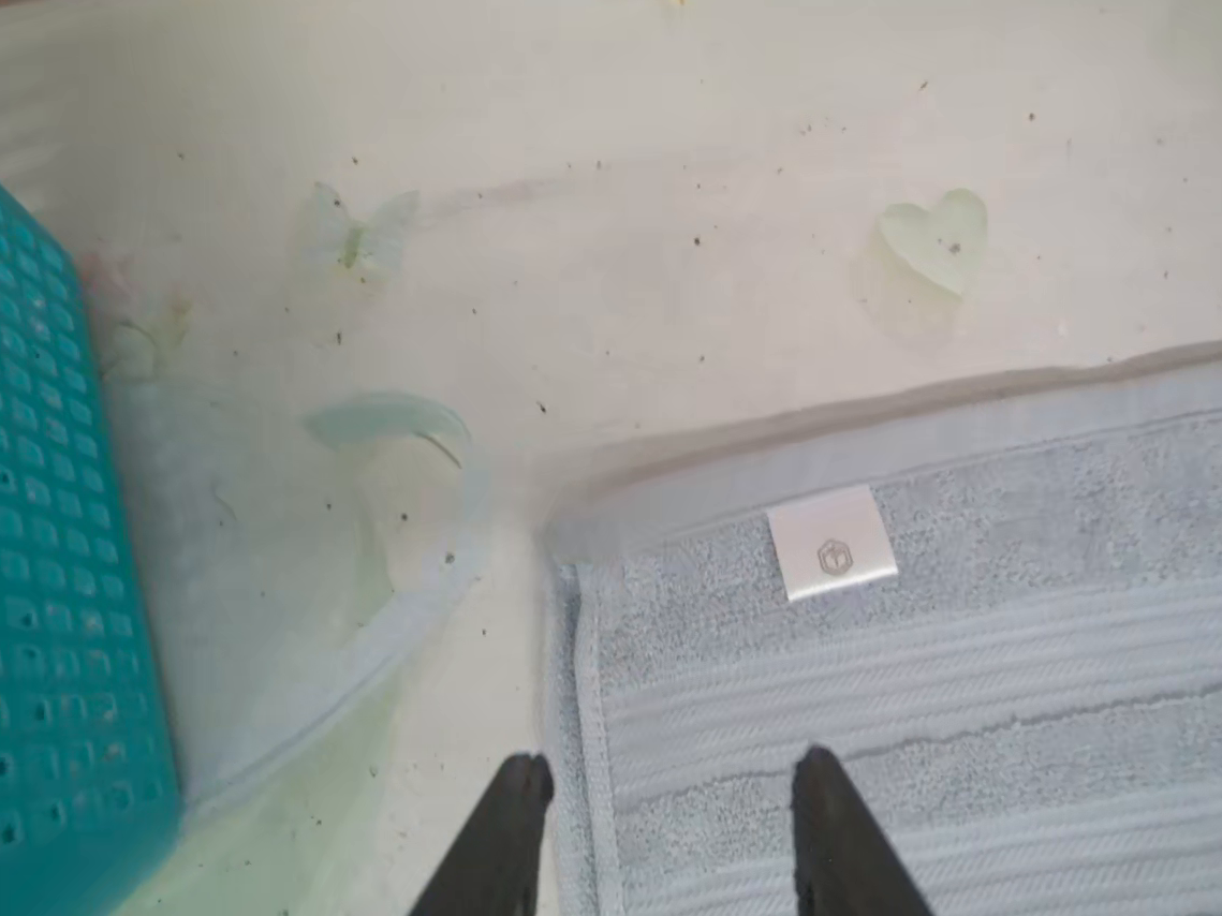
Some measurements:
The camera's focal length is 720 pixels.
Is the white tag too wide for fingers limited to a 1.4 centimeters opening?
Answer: yes
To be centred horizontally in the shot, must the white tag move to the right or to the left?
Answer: left
